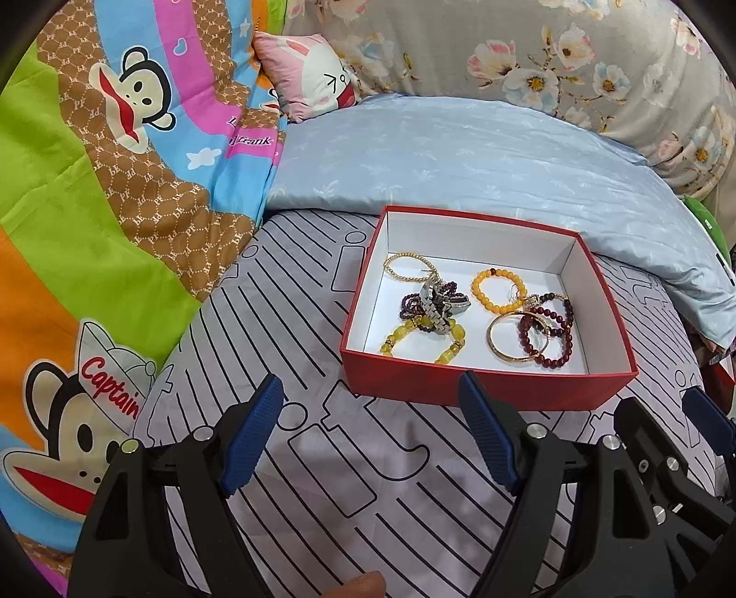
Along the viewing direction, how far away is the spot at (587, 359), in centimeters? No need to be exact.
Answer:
About 21 centimeters.
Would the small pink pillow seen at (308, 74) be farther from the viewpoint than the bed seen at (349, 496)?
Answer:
Yes.
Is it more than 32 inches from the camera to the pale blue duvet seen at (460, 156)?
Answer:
No.
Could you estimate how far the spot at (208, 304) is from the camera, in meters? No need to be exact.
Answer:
0.29 meters from the camera.
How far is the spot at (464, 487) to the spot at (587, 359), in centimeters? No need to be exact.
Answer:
I'd say 17 centimeters.
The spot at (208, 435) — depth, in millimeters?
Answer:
Approximately 68 millimeters.
